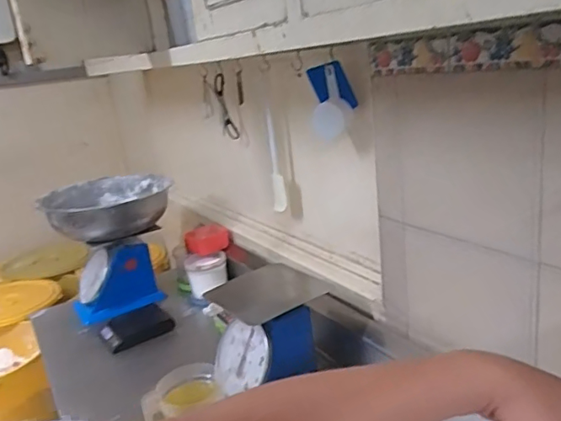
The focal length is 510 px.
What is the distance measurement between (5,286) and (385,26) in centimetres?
226.6

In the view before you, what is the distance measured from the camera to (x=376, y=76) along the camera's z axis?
1008mm

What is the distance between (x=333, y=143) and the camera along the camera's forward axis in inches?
48.71

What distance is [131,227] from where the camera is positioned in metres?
1.61

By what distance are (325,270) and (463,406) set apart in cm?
106.6

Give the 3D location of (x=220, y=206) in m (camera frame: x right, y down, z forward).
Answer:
(-0.242, -0.015, 2.068)

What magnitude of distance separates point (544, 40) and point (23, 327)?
2.05 metres

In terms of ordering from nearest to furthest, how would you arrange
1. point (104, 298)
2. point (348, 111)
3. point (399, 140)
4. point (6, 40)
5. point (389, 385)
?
point (389, 385), point (399, 140), point (348, 111), point (104, 298), point (6, 40)

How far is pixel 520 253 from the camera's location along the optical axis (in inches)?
33.19

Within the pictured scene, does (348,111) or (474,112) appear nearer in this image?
(474,112)

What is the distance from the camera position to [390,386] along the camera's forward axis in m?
0.39

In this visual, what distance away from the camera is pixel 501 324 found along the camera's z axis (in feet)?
2.89

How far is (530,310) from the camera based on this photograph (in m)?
0.84

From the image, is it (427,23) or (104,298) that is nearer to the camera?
(427,23)

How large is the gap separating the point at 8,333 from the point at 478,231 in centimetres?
189.6

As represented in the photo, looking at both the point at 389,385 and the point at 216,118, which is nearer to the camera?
the point at 389,385

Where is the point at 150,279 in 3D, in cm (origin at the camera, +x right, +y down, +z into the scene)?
(-45.1, 23.8, 178.1)

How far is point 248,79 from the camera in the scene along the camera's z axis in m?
1.52

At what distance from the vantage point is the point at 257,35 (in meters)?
0.90

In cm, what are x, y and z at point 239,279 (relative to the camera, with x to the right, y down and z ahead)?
(-10.5, 17.9, 132.3)

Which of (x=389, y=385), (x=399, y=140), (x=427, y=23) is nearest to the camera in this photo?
(x=389, y=385)

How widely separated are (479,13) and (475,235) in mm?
496

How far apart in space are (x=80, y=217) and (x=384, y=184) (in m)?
0.96
